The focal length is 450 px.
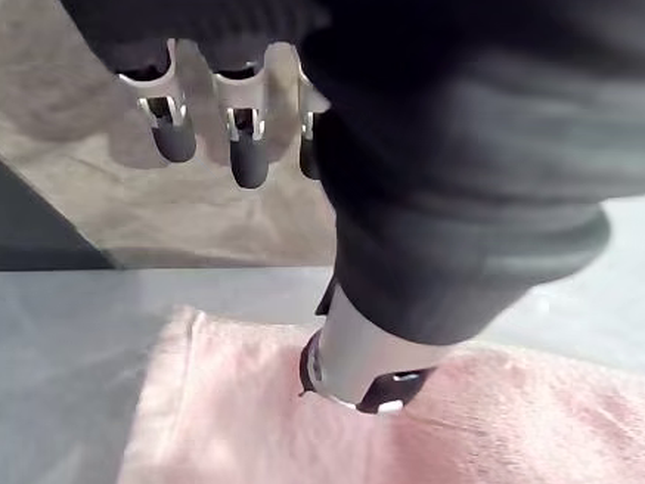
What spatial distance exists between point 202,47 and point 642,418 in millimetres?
212

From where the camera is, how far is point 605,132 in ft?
0.181

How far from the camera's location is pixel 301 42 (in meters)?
0.073

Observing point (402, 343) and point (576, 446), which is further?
point (576, 446)

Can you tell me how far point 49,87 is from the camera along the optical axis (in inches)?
5.93

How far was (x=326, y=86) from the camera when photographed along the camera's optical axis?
0.069 m

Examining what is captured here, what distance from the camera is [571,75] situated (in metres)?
0.050

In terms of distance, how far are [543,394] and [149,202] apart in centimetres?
19.5

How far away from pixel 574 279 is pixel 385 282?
0.573 feet

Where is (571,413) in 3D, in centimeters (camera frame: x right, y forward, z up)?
(10.2, 18.9, -7.1)

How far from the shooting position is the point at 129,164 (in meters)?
0.185

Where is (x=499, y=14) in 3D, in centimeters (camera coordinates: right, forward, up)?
(1.8, 4.8, 2.4)

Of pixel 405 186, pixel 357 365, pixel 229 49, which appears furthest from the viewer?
pixel 357 365

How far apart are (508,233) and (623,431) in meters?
0.168

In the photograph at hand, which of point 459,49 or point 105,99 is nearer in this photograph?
point 459,49

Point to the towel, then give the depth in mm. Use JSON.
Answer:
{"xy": [481, 478], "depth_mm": 180}

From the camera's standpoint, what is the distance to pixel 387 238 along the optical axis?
0.072m

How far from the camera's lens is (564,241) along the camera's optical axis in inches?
2.61
